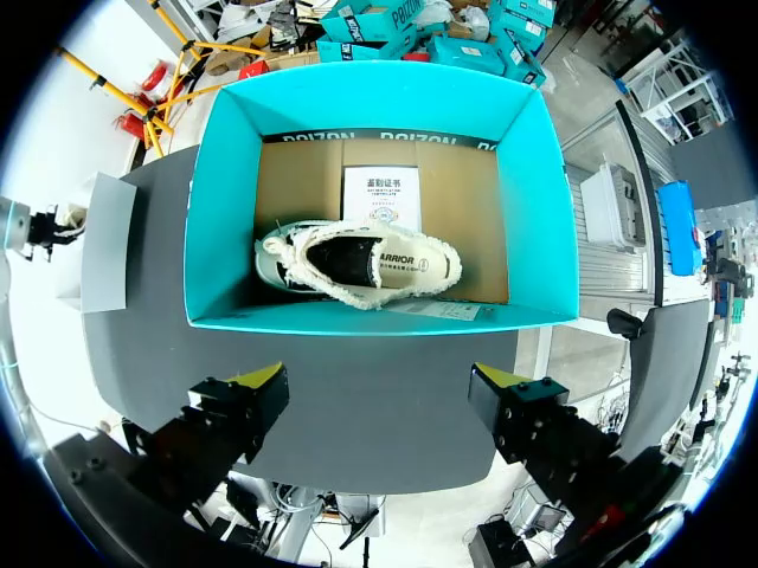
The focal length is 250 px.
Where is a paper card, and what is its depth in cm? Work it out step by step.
Location: (381, 195)
Edges: (342, 198), (419, 198)
Span in the image = 419 - 342 = 77 px
True span ~ 11.2 cm
Depth = focal length * true span / span in the image = 250 * 11.2 / 77 = 36.4 cm
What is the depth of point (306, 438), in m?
0.35
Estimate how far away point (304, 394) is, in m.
0.35
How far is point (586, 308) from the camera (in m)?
0.98
